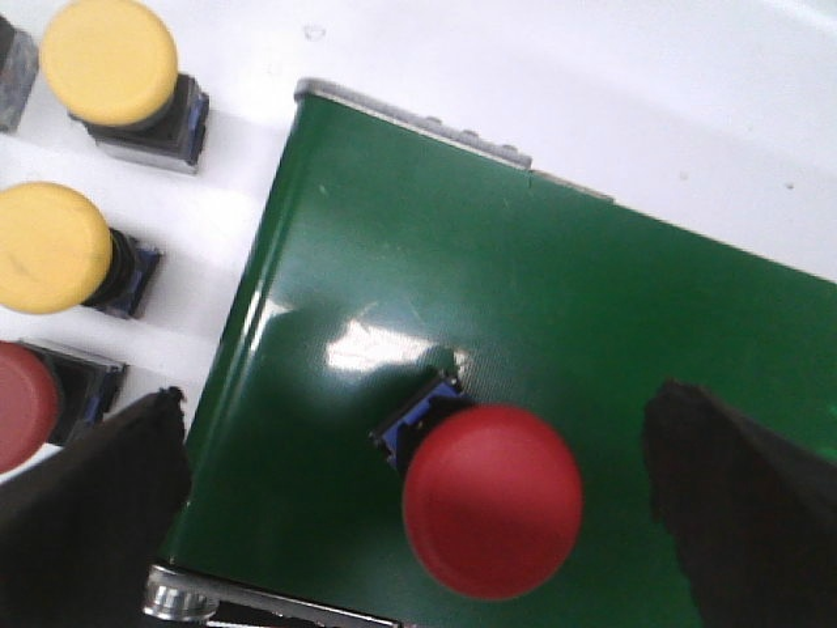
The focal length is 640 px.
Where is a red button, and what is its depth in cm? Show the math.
Position in the image: (493, 499)
Edges: (402, 514), (571, 455)
Size in pixels = sqrt((571 - 402)**2 + (514 - 455)**2) = 179 px
Real size ~ 4.1 cm
Depth = focal length * real size / size in pixels = 640 * 4.1 / 179 = 14.7 cm
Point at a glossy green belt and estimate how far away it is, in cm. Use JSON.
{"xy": [551, 327], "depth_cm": 21.4}
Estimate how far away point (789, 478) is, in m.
0.071
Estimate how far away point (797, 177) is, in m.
0.314
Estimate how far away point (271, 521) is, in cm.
19.5
